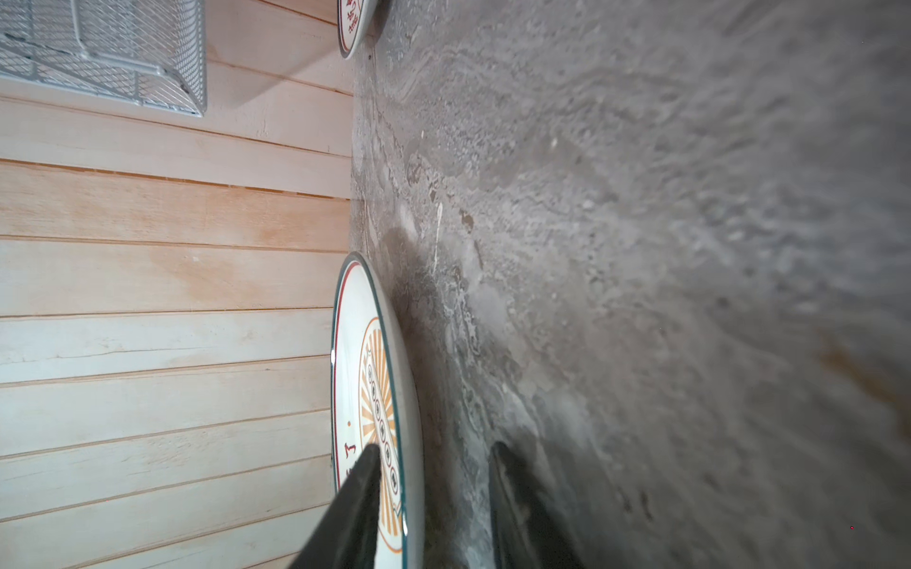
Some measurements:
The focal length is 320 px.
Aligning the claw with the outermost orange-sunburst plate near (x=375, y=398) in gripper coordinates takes 1.5 inches left and 2.9 inches down.
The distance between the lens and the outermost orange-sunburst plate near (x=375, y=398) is 8.4 inches.
